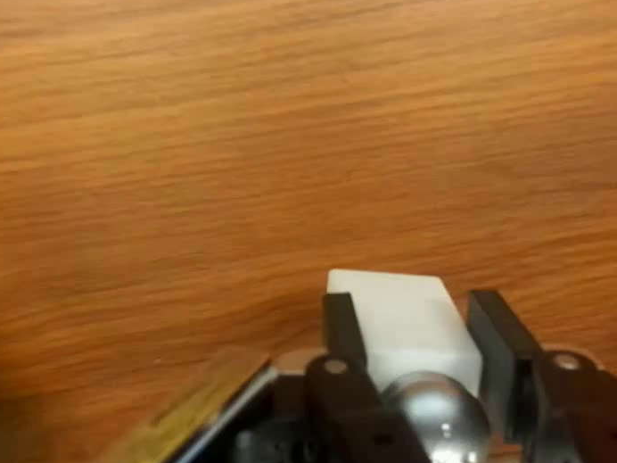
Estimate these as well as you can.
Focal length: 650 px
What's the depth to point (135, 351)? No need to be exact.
About 27 centimetres from the camera.
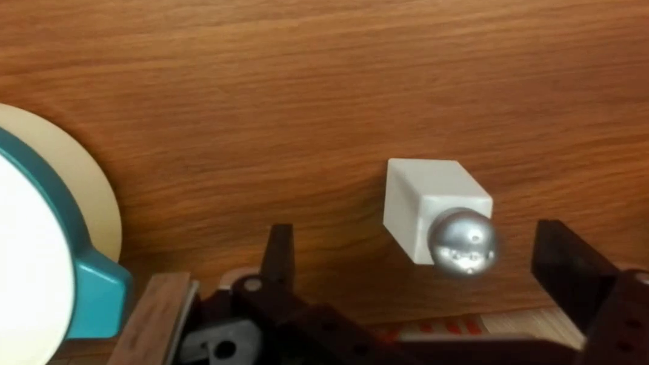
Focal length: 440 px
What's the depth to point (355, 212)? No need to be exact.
About 23 centimetres from the camera.
